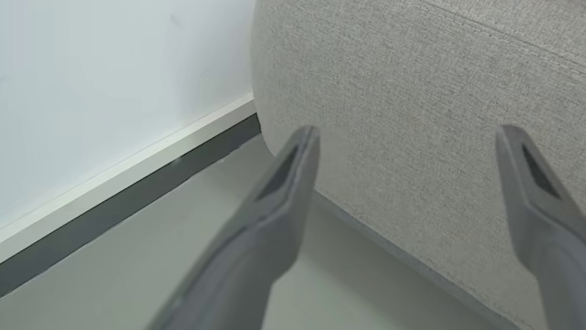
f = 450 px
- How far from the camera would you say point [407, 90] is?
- 28.9 cm
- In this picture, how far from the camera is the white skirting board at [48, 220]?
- 49.3 cm
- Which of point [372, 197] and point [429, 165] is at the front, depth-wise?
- point [429, 165]
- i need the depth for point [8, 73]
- 41.0 cm
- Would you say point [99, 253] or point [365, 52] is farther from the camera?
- point [99, 253]
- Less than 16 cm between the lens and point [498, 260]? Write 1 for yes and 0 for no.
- 0
